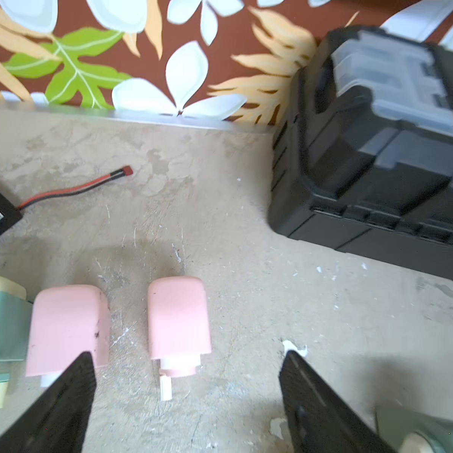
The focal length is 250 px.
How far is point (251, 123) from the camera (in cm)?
48.3
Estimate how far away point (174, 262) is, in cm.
32.3
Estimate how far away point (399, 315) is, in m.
0.34
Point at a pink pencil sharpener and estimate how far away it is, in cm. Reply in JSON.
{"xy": [180, 342], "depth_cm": 21.3}
